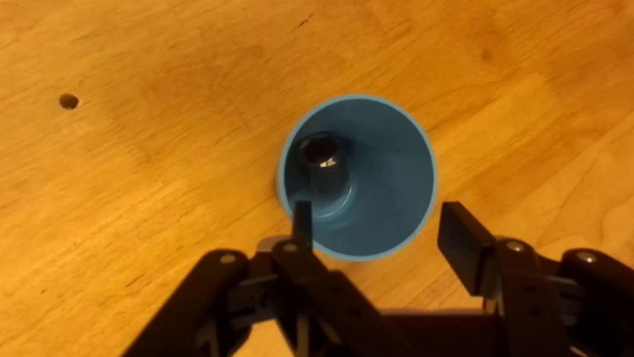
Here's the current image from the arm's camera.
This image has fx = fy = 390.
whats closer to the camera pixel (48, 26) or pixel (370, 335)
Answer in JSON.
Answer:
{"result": "pixel (370, 335)"}
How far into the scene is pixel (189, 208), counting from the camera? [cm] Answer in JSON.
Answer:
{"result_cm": 23.6}
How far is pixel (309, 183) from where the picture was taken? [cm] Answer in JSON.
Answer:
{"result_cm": 24.7}
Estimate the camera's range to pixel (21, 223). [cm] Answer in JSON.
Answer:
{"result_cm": 21.4}
